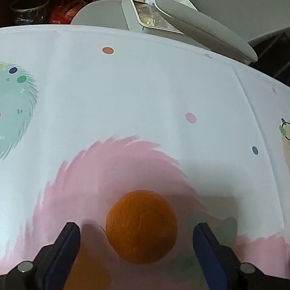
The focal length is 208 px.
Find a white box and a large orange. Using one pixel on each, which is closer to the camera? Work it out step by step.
White box: pixel (145, 9), depth ≈ 46.9 cm
Large orange: pixel (142, 226), depth ≈ 10.8 cm
Depths: 10.8 < 46.9
Closer: large orange
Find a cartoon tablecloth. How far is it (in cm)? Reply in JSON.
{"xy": [118, 107], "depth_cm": 17.1}
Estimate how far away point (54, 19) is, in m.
0.879
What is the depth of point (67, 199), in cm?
13.6
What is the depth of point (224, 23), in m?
0.429
